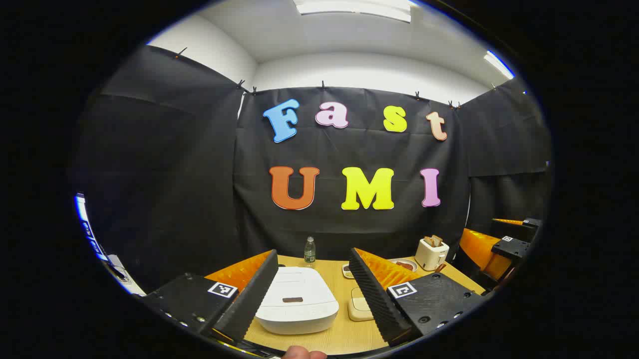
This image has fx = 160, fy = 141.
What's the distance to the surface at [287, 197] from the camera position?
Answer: About 942 millimetres from the camera.
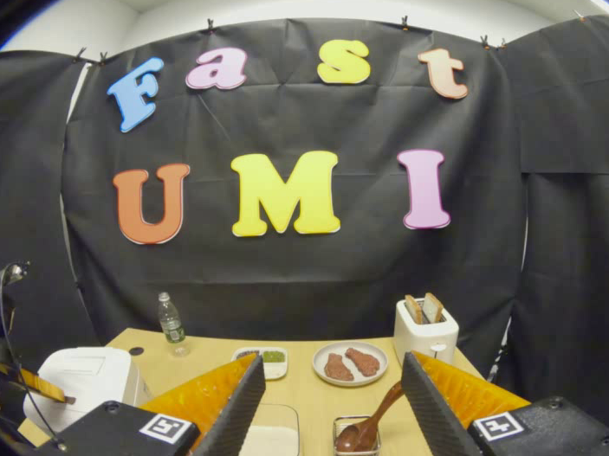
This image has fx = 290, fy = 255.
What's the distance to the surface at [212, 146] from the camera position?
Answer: About 891 millimetres from the camera.
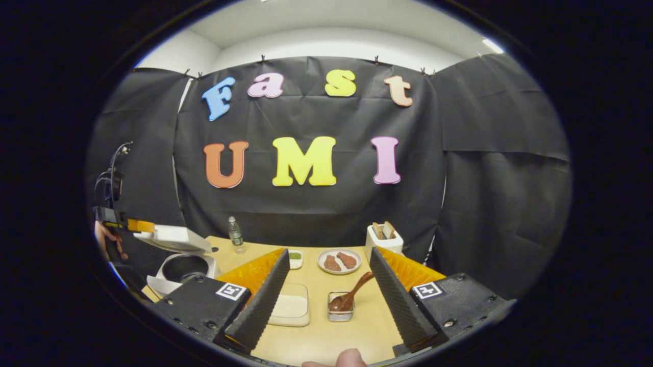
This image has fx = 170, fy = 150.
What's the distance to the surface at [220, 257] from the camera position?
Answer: About 621 millimetres from the camera.
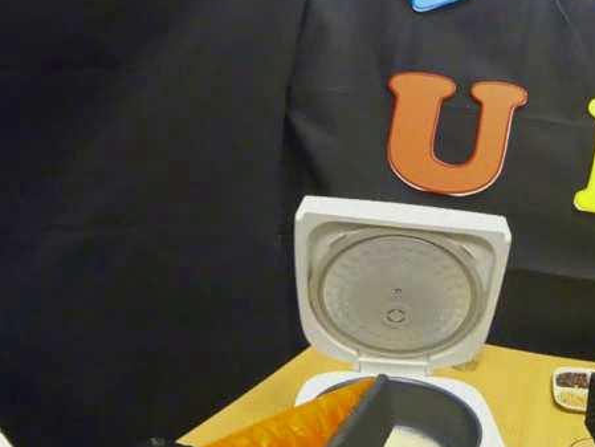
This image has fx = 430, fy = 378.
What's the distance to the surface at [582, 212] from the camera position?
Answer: About 713 millimetres from the camera.
